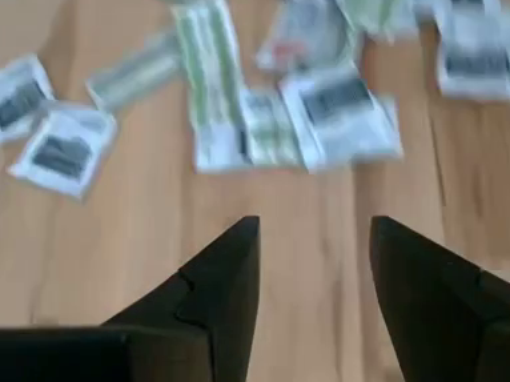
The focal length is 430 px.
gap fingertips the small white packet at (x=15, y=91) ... 10.5 inches.
